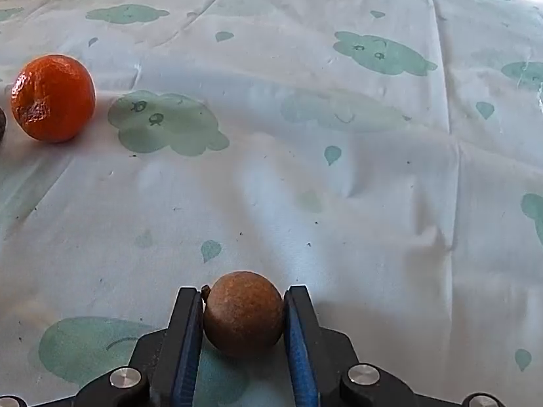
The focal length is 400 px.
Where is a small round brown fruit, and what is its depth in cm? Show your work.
Location: (244, 303)
Endpoints: (243, 271), (243, 356)
Size in the image = 356 - 271 = 85 px
True size: about 2.5 cm
Depth = focal length * true size / size in the image = 400 * 2.5 / 85 = 11.8 cm
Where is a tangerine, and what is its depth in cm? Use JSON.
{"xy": [52, 94], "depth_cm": 16.4}
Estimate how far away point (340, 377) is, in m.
0.078
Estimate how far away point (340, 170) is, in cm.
16.4
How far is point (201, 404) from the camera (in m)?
0.109
